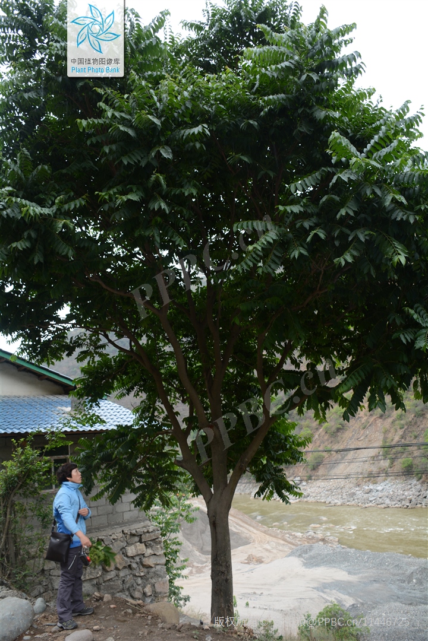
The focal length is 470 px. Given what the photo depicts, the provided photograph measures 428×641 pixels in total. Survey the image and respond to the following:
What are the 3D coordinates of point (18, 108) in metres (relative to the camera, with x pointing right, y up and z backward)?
(-2.46, 2.68, -5.92)

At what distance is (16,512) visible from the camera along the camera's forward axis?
357 inches

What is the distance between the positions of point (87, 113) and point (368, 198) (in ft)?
12.0

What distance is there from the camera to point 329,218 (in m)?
5.40

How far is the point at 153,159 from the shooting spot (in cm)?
551

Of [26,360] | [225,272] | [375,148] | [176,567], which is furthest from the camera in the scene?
[176,567]

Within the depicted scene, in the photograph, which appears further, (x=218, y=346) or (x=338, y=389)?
(x=218, y=346)

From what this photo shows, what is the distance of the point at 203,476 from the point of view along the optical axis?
8227mm

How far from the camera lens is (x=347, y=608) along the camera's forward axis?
15891 millimetres

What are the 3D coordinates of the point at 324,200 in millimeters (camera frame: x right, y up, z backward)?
(1216, 1321, -5172)

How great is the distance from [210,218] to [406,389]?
3.74 m

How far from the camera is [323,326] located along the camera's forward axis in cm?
707

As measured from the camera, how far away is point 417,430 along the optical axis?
132ft

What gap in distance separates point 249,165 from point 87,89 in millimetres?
2246

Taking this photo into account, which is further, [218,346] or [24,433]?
[24,433]

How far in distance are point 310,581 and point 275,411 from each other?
16.0 metres

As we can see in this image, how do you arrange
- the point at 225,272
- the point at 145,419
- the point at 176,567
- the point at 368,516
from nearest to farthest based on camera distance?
the point at 225,272, the point at 145,419, the point at 176,567, the point at 368,516

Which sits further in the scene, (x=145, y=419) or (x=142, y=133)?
(x=145, y=419)

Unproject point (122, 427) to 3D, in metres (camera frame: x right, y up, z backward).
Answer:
(-1.59, -1.85, -8.12)

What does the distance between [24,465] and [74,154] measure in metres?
5.68

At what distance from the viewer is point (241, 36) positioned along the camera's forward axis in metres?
7.15

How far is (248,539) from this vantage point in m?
29.2

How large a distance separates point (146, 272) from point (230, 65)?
3.76m
